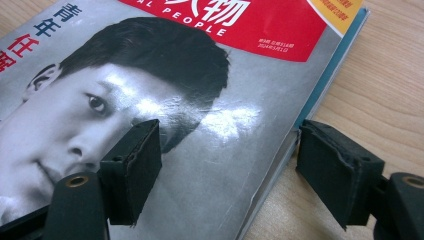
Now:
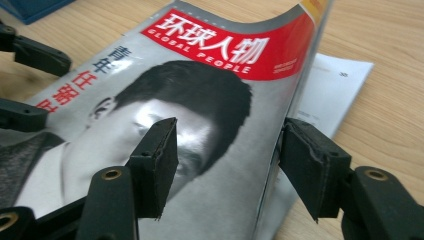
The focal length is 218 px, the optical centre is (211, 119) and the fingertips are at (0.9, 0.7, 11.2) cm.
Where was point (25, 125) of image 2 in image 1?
out of view
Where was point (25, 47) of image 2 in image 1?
out of view
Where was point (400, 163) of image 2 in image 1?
[407, 135]
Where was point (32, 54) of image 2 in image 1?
out of view
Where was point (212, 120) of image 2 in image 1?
[179, 88]
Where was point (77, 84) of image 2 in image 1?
[14, 51]
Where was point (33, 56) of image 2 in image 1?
out of view
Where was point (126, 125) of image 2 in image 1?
[74, 96]
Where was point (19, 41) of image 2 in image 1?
out of view
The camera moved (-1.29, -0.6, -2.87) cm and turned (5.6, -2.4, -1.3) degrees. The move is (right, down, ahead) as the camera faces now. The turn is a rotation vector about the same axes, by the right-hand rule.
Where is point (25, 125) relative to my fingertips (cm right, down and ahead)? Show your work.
Match in image 1: out of view, so can't triangulate
Estimated depth ≈ 14.9 cm
Right of the camera ≈ -12.9 cm
Down from the camera ≈ 0.4 cm
Offset = (right, down, depth) - fingertips = (-12.9, 0.4, 14.9) - (0.9, 0.7, 11.2) = (-13.8, -0.3, 3.7) cm
If I closed now, would that point be between the fingertips? no
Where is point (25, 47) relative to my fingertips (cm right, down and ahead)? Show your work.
Match in image 1: out of view, so can't triangulate
Estimated depth ≈ 17.9 cm
Right of the camera ≈ -15.4 cm
Down from the camera ≈ -6.0 cm
Offset = (right, down, depth) - fingertips = (-15.4, -6.0, 17.9) - (0.9, 0.7, 11.2) = (-16.3, -6.7, 6.7) cm
If I closed now, would that point be between the fingertips? no
